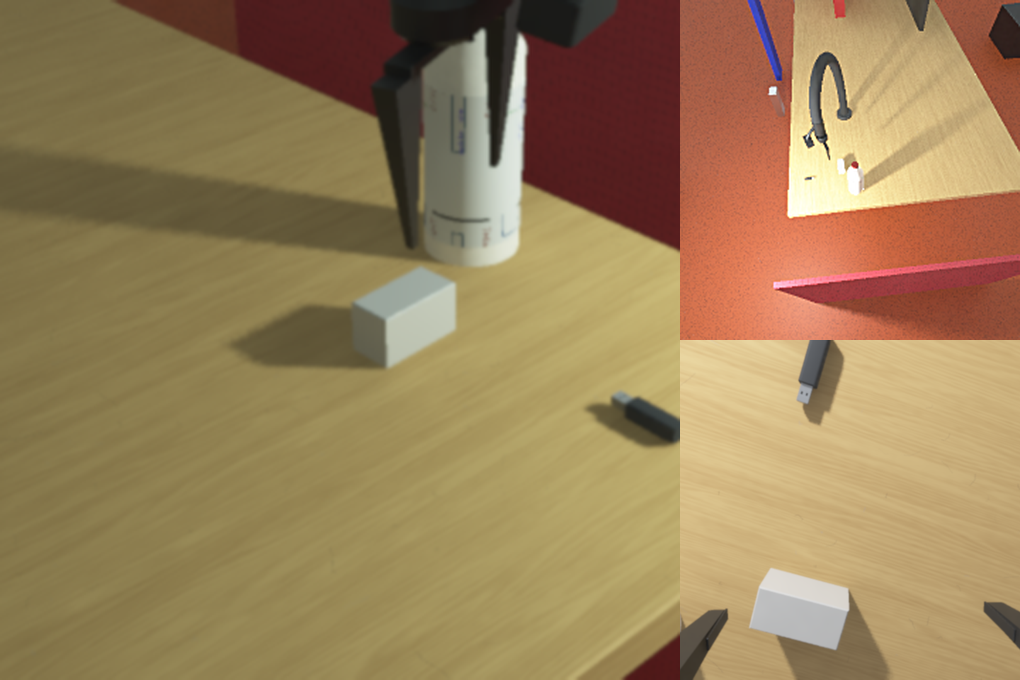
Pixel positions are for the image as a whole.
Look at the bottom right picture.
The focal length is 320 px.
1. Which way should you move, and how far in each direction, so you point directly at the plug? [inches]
Shift 0.8 inches left and 4.4 inches up.
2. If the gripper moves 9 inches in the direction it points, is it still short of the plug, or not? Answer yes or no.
No
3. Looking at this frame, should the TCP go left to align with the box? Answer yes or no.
Yes
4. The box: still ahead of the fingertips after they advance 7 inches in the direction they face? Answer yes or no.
No
